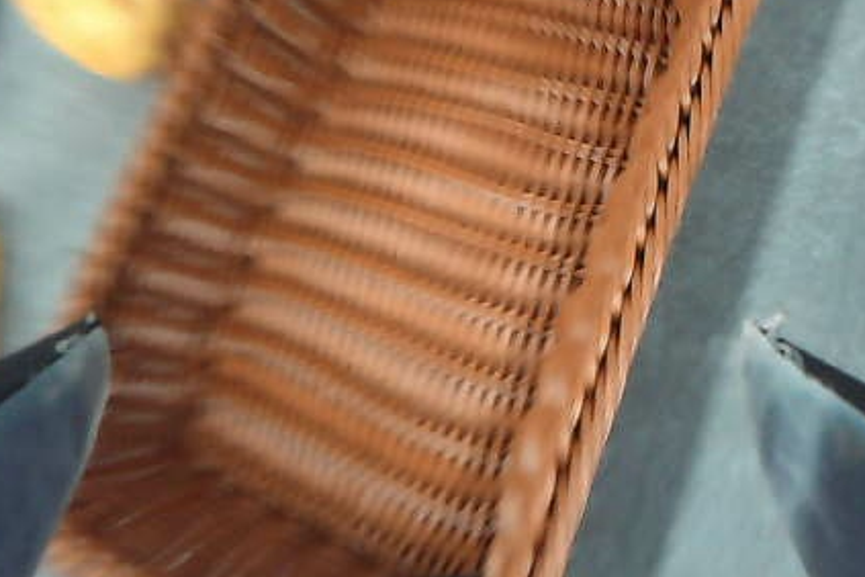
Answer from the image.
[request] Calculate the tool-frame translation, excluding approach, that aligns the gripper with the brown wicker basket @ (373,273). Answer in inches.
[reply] left by 1.1 in, down by 3.6 in
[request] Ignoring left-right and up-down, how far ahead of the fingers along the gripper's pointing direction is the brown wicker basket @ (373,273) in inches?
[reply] ~7.7 in
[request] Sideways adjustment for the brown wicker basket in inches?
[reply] left by 1.1 in
